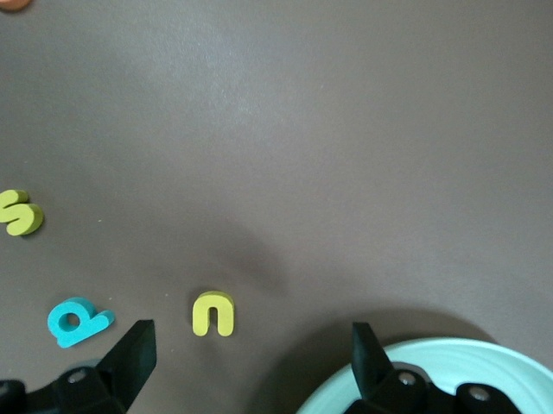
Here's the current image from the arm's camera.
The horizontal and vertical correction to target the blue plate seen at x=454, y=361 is 5 in to the right and 1 in down.
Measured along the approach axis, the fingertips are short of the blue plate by 1 in.
